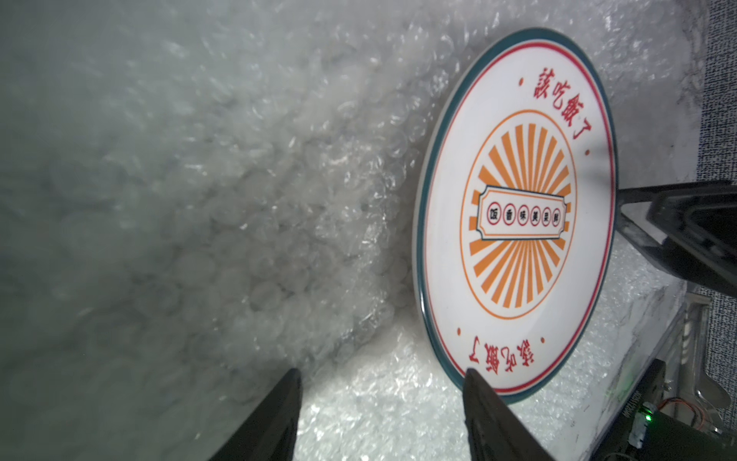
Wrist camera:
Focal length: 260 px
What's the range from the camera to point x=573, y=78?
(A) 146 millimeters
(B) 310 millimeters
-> A
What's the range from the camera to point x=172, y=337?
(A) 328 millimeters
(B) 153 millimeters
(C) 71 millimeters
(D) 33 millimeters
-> C
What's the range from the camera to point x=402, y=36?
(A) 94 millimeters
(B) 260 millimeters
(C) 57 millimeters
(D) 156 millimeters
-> A
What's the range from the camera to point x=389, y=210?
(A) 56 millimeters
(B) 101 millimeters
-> B
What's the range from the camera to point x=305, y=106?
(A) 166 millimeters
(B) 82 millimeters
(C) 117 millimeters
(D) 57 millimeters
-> B
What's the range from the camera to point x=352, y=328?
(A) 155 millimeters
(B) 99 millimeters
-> B
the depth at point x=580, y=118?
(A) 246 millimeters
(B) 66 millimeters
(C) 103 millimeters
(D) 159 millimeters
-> D
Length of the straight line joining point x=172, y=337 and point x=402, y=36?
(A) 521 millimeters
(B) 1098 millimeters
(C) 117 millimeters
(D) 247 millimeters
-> C
